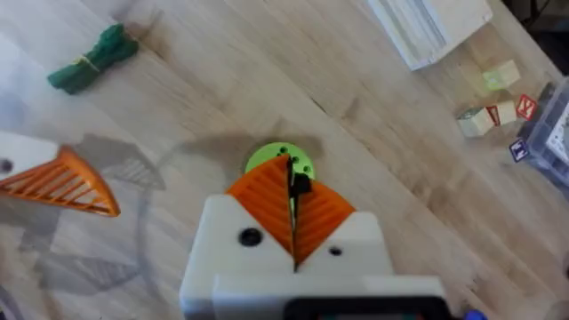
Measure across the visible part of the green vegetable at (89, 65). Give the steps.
True size ≈ 9.1 cm
Endpoints: (61, 89), (128, 34)
Size in pixels = √((128 − 61)² + (89 − 34)²) = 87 px
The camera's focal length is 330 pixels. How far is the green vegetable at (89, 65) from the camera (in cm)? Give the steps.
Distance = focal length × true size / size in pixels = 330 × 9.1 / 87 = 34.5 cm
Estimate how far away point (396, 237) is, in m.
0.464
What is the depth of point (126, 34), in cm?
36.2
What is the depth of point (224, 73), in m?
0.400
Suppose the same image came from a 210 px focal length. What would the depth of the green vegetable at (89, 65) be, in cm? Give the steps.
Distance = focal length × true size / size in pixels = 210 × 9.1 / 87 = 22.0 cm
